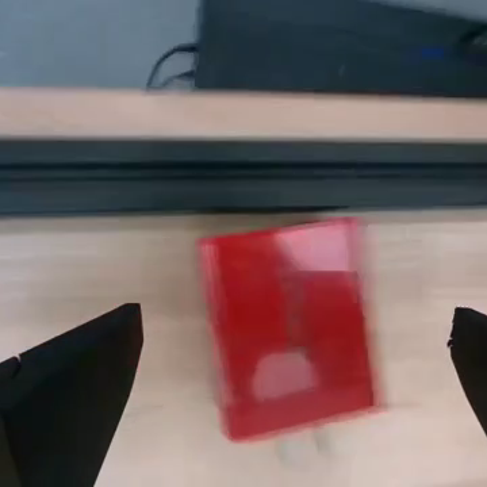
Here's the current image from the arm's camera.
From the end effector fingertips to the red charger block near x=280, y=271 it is 1.7 centimeters.
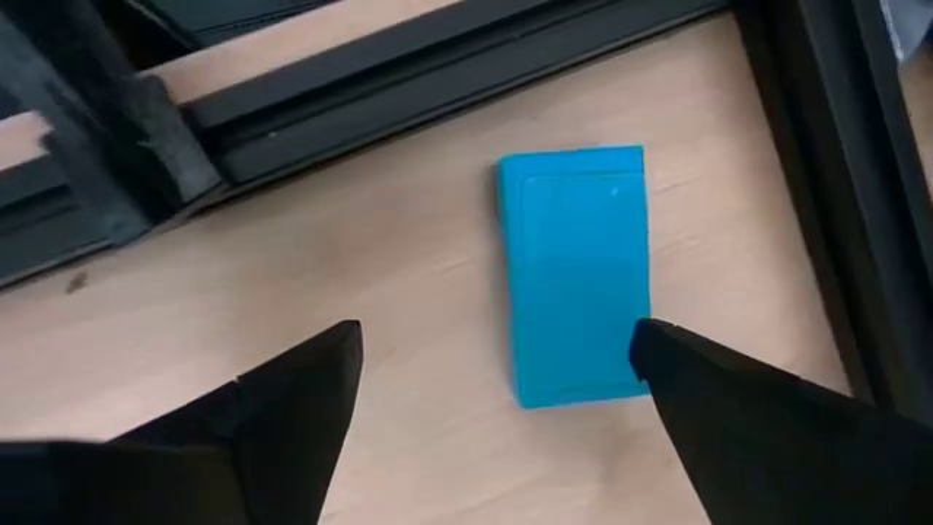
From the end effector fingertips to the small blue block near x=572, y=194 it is 3.8 centimeters.
